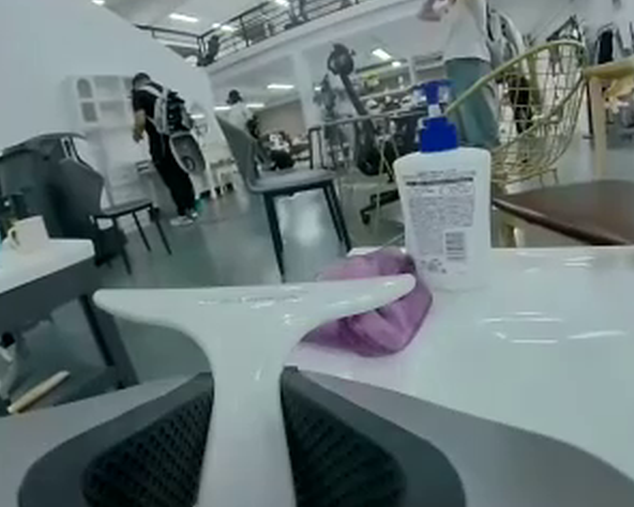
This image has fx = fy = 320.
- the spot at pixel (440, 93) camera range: 0.227 meters
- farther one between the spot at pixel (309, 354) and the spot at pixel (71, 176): The spot at pixel (71, 176)
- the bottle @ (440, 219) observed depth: 0.253 meters
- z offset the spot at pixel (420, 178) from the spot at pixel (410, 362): 0.040 meters
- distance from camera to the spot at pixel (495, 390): 0.176 meters
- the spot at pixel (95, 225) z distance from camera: 1.947 meters
